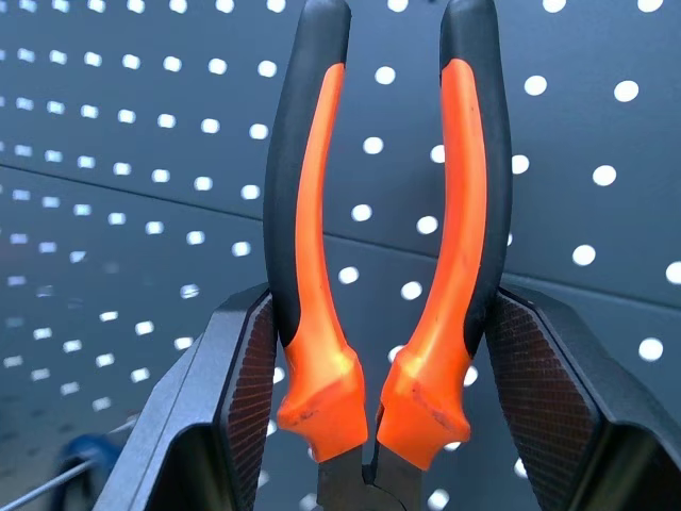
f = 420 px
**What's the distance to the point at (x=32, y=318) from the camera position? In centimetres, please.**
The depth is 21.6 centimeters.

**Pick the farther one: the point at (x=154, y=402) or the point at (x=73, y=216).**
The point at (x=73, y=216) is the more distant one.

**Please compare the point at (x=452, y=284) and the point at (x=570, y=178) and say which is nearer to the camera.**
The point at (x=452, y=284) is closer.

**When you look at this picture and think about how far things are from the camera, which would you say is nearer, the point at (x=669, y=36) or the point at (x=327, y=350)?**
The point at (x=327, y=350) is in front.

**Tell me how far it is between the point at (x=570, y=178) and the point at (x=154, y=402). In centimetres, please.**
I'd say 14.0 centimeters.

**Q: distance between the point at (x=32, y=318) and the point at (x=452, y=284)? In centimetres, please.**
Roughly 22.6 centimeters.

